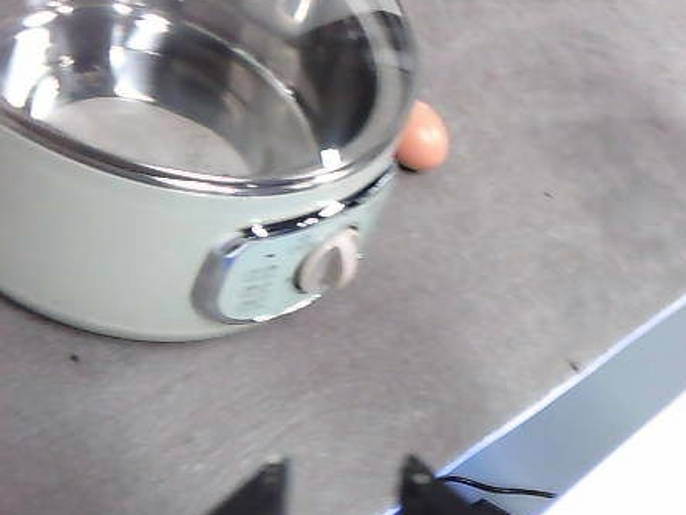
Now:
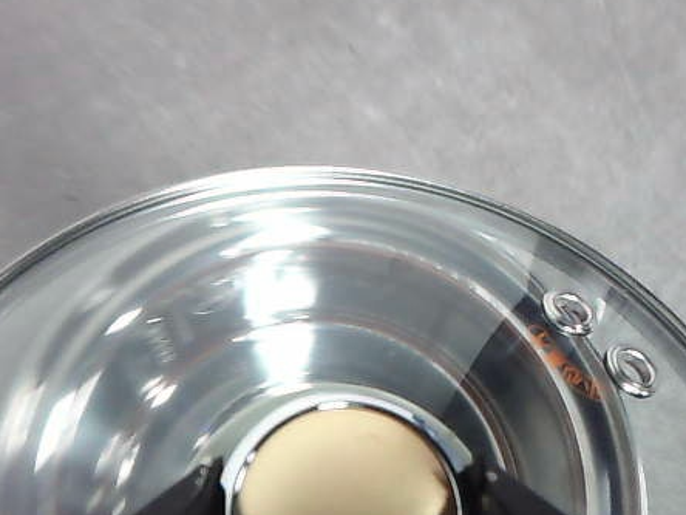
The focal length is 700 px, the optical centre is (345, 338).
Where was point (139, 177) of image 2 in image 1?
out of view
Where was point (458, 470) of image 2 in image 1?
moved
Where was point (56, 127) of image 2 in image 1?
out of view
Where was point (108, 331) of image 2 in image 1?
out of view
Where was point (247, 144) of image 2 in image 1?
out of view
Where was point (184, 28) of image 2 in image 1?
out of view
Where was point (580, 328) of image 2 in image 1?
out of view
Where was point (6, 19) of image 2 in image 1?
out of view
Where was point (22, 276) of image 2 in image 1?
out of view
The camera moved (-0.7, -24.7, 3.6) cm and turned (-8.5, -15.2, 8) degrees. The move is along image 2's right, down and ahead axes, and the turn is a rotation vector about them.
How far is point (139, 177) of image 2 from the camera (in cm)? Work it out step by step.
In image 1: out of view, so can't triangulate
Depth by eye ≈ 46.4 cm
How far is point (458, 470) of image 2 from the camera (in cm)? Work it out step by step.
In image 1: it moved, so can't triangulate
Depth by eye ≈ 11.6 cm
